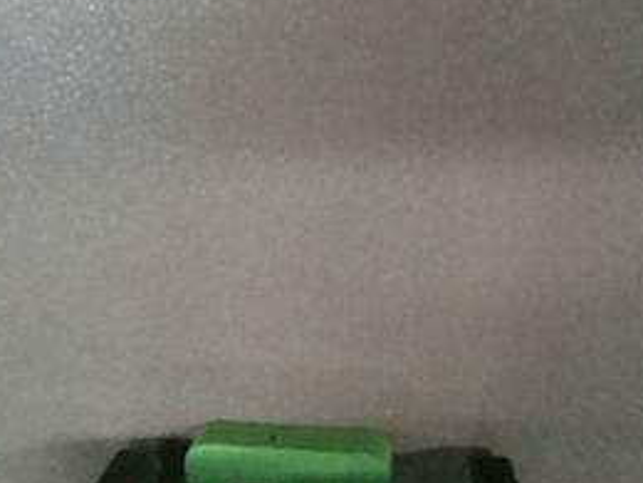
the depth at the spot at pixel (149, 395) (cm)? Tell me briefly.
Looks like 16 cm.

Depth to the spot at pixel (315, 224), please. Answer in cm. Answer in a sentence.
It's roughly 15 cm from the lens.

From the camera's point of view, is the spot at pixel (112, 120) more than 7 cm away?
yep

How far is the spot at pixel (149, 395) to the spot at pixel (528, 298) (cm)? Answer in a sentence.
I'd say 6 cm.

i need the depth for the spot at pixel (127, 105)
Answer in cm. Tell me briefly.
Somewhere near 15 cm.

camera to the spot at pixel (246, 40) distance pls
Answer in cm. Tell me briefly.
Estimated at 15 cm.

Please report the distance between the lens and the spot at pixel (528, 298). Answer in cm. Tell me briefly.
Looks like 15 cm.

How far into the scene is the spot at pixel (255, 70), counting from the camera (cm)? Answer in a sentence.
The camera is 15 cm from the spot at pixel (255, 70).

